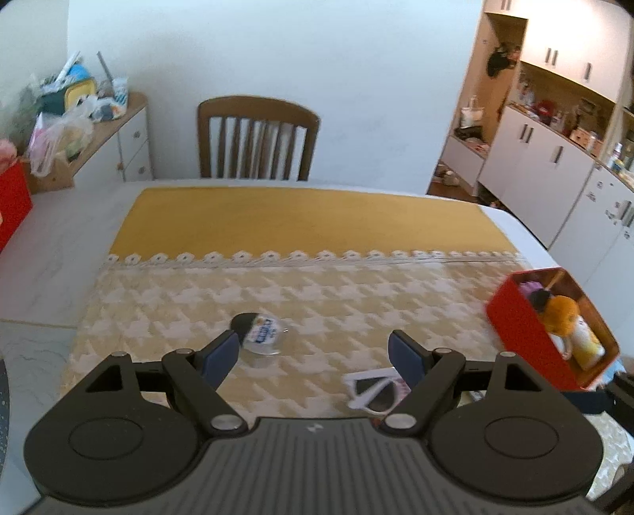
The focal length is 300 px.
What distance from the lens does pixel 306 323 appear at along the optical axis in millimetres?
297

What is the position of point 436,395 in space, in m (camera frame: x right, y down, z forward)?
(0.033, 0.035, 0.069)

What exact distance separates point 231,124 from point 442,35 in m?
0.94

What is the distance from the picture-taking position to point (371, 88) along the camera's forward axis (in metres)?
1.00

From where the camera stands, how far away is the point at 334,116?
3.486 feet

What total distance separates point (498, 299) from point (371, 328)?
0.18m

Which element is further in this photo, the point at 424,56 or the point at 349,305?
the point at 424,56

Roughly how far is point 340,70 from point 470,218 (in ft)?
2.55

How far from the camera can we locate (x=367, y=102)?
41.03 inches

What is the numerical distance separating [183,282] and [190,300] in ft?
0.10

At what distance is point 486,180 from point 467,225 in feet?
7.50

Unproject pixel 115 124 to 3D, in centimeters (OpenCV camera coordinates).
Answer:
(-56.2, -39.7, 63.2)

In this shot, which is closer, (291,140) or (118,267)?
(118,267)

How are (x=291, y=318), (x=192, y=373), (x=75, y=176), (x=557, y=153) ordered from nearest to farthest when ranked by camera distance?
1. (x=192, y=373)
2. (x=291, y=318)
3. (x=75, y=176)
4. (x=557, y=153)

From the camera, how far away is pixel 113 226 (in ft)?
1.17

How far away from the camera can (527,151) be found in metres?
1.77

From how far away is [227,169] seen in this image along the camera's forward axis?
3.614ft

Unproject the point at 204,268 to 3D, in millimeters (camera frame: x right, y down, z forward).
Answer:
(-127, 5, 328)

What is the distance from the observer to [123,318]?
257mm

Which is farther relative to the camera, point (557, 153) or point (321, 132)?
point (557, 153)

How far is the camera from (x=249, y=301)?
0.31 m

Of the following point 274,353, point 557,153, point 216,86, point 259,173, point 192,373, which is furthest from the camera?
point 557,153

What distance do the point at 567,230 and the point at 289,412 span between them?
88.39 inches
